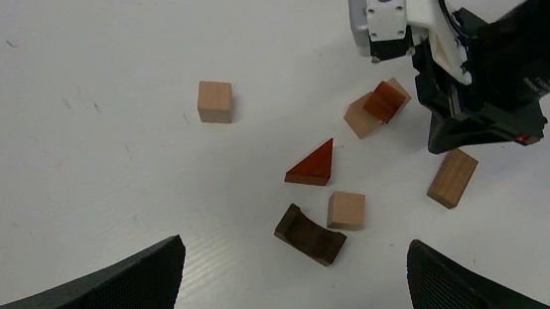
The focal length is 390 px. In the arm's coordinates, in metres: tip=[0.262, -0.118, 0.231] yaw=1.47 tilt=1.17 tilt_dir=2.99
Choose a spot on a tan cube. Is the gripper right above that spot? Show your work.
Tan cube: pixel (345, 209)
Going straight down, the gripper lands at: (273, 285)
Error right in the image ~ 0.064 m
Error up in the image ~ 0.068 m
Image right, in the arm's axes = (cos(yaw), sin(yaw)) = (cos(1.47), sin(1.47)) = (0.101, 0.995)
Image up, in the arm's axes = (-sin(yaw), cos(yaw)) = (-0.995, 0.101)
Move = error right * image right + error up * image up = 0.064 * (0.101, 0.995) + 0.068 * (-0.995, 0.101) = (-0.061, 0.071) m
New position = tip + move = (0.262, -0.118) + (-0.061, 0.071) = (0.201, -0.047) m
Distance to move = sqrt((-0.061)**2 + 0.071**2) = 0.094 m
Lined up (within 0.02 m)? 0.094 >= 0.02, so no
